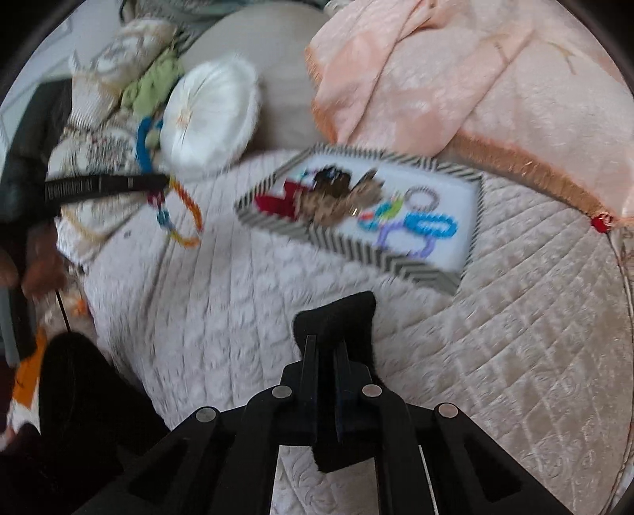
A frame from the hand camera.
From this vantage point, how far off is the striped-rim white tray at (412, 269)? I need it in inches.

9.1 in

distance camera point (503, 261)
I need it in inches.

9.4 in

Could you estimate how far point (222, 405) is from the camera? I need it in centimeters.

19.8 cm

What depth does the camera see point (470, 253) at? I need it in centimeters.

21.5 cm

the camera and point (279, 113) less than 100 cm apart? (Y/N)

Y

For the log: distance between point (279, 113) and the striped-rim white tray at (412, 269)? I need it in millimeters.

569 mm

